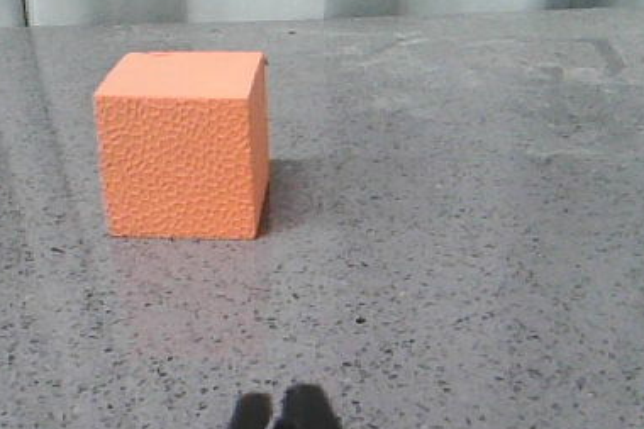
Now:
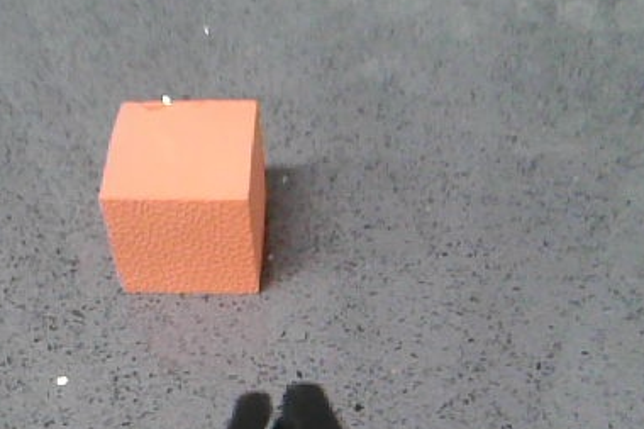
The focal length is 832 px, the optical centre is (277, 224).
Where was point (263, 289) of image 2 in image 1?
[260, 235]
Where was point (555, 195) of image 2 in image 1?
[572, 180]
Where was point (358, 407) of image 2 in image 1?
[361, 320]
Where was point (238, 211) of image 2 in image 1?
[236, 114]
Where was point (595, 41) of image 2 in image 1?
[603, 89]
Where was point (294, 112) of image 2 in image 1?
[301, 127]
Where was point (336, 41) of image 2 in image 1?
[346, 88]
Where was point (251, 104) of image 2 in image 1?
[257, 53]
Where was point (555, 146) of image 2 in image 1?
[569, 150]
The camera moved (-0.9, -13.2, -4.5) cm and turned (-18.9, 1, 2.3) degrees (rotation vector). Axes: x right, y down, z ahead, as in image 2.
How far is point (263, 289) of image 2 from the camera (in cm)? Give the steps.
Same point in image 1: (260, 235)
Lens distortion: small
With the camera's turn undone = (260, 235) rotated by (18.9, -1, -2.3) degrees = (239, -48)
Shift in y = -48 - 289 = -337 px
Pixels from centre = -48 - 224 = -272 px
Depth = (focal length * move down - pixels from centre * move ahead) / shift = (832 * (-13.2) - (-272) * (-4.5)) / (-337) = (-10982.4 - 1224) / (-337) = -12206.4 / (-337) = 36.2 cm
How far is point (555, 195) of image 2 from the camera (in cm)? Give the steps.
Same point in image 1: (572, 180)
Lens distortion: small
With the camera's turn undone = (572, 180) rotated by (18.9, -1, -2.3) degrees = (570, -123)
Shift in y = -123 - 195 = -318 px
Pixels from centre = -123 - 224 = -347 px
Depth = (focal length * move down - pixels from centre * move ahead) / shift = (832 * (-13.2) - (-347) * (-4.5)) / (-318) = (-10982.4 - 1561.5) / (-318) = -12543.9 / (-318) = 39.4 cm
